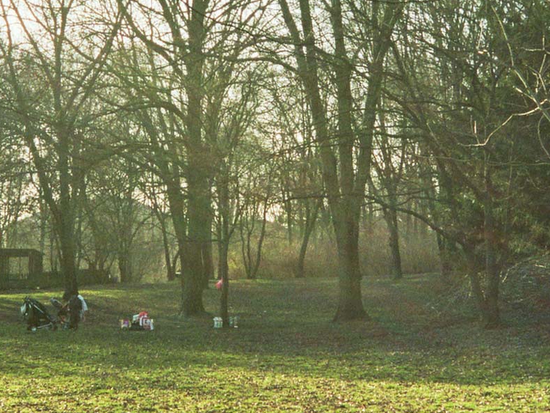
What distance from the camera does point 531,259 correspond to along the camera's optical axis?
20595 millimetres

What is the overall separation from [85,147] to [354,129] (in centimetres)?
651

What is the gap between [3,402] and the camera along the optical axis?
11.0m

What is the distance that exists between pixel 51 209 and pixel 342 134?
40.8 feet

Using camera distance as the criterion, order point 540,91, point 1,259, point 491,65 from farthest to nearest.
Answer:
point 1,259 > point 491,65 > point 540,91

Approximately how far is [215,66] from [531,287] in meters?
7.61

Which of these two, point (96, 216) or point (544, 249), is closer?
point (544, 249)

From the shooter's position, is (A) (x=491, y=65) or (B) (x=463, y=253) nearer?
(A) (x=491, y=65)

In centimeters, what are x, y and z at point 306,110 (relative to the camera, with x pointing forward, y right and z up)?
(2438, 79, 250)

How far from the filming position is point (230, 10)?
19.9 m

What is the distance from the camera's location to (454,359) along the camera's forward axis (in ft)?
48.0

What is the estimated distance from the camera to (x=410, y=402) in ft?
34.7

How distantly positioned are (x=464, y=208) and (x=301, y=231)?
29318mm

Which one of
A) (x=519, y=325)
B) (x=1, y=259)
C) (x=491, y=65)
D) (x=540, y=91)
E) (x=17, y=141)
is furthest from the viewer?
(x=1, y=259)

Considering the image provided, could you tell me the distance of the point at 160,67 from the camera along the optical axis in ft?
69.7

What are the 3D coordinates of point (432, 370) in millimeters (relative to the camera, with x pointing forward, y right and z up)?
(13525, 2150, -2241)

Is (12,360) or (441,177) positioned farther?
(441,177)

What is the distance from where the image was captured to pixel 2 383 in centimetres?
1277

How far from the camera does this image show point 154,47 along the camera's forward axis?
17366 mm

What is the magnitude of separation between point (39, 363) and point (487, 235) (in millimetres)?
7982

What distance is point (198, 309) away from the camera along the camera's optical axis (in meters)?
25.1

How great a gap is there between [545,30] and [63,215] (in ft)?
56.7

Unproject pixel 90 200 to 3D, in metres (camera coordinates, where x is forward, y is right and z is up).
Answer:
(38.18, -7.57, 0.25)
